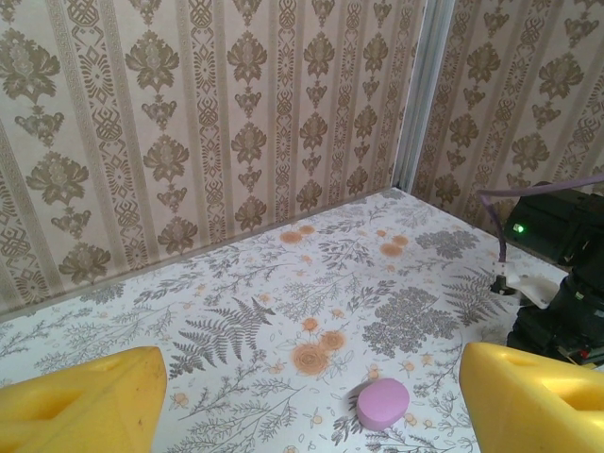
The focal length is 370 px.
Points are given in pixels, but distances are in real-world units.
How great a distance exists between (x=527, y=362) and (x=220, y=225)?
0.626 meters

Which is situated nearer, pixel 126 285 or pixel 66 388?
pixel 66 388

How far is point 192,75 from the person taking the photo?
1.706ft

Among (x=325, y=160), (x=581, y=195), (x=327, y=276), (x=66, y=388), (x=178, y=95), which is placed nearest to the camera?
(x=66, y=388)

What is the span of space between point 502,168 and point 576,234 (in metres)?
0.435

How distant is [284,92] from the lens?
0.626 metres

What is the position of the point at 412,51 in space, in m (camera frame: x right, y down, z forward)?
(0.227, -0.371, 0.771)

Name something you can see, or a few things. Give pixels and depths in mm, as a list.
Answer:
- small pinkish-purple earbud (382,404): 379 mm

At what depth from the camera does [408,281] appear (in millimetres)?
589

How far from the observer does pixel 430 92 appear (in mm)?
808

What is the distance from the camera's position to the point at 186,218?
617 mm

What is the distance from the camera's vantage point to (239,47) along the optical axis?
1.780 ft

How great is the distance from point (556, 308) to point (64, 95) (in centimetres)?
60.6

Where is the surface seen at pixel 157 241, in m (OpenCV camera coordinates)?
(-0.243, 0.023, 0.603)

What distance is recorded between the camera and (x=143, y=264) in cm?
60.6

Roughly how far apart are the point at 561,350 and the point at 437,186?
56.1 centimetres

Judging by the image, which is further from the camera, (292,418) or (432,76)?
(432,76)

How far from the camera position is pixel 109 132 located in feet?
1.598
